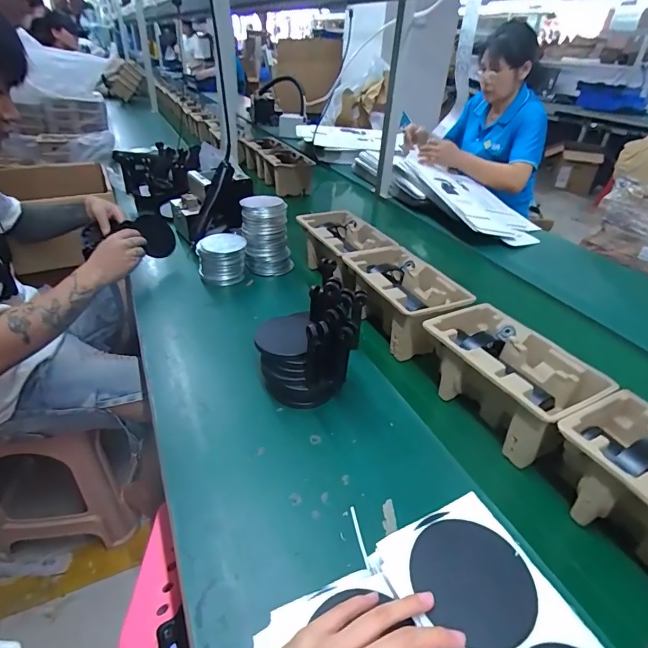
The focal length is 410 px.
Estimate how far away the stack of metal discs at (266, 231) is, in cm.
92.3
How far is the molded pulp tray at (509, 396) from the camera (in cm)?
59.7
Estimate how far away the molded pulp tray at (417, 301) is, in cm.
76.6
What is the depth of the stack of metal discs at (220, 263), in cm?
88.9
